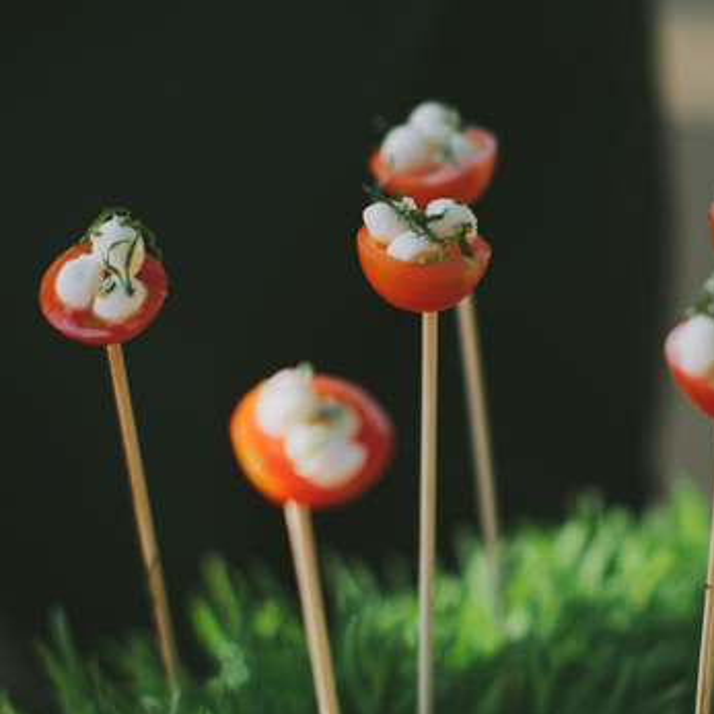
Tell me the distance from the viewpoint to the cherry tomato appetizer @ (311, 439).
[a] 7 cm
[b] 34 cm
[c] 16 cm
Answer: b
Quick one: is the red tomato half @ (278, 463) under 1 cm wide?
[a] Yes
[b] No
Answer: b
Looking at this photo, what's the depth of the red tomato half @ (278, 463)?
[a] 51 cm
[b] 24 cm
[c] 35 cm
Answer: c
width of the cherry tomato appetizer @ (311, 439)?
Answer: 3 cm.
